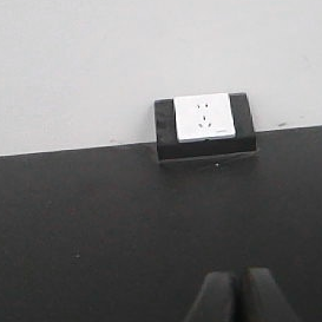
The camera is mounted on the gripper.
Side to side, the width of the wall socket at column 206, row 124 is about 0.082 m.
